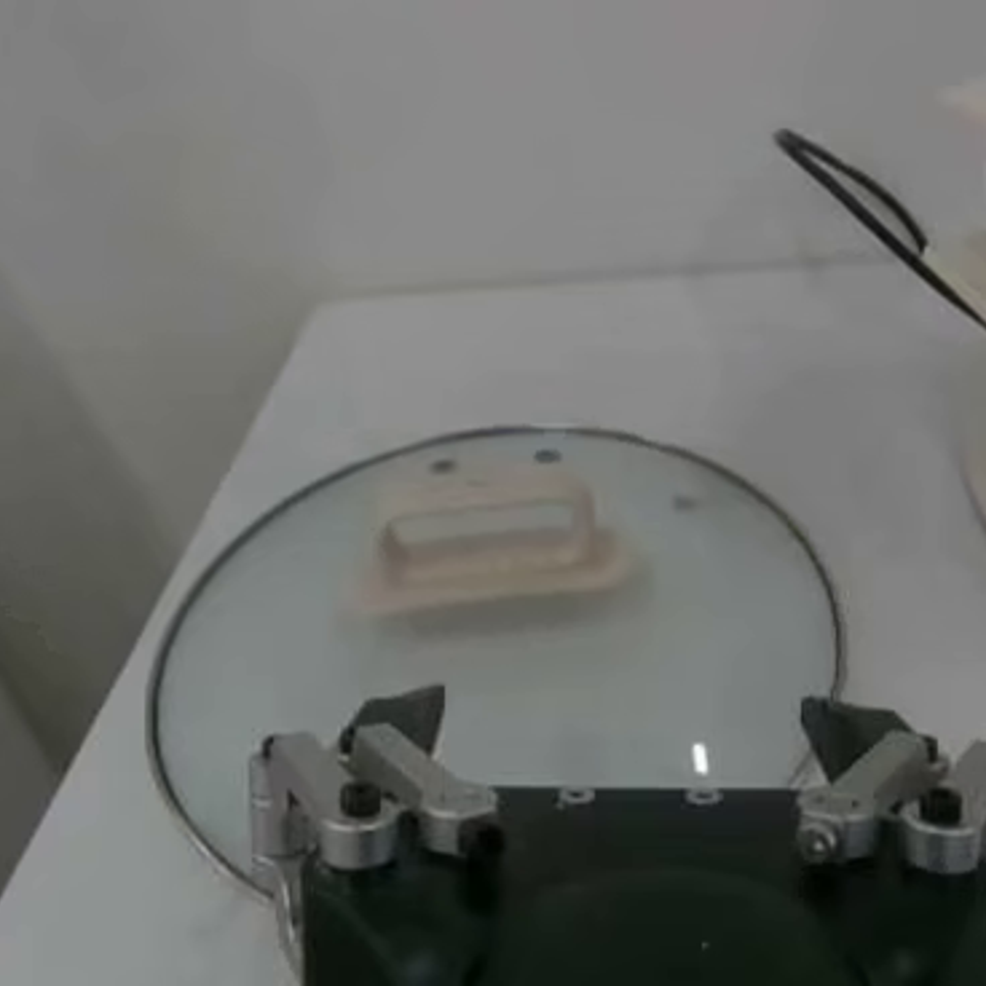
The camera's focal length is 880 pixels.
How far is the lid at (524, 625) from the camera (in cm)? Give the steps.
Real span ≈ 28.7 cm
Opposite edges: (151, 690), (827, 574)
Span in the image = √((827 - 151)² + (690 - 574)²) = 686 px
Depth = focal length · real span / span in the image = 880 · 28.7 / 686 = 36.8 cm
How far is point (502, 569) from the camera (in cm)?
35.3
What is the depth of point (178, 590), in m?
0.403
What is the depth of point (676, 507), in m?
0.426
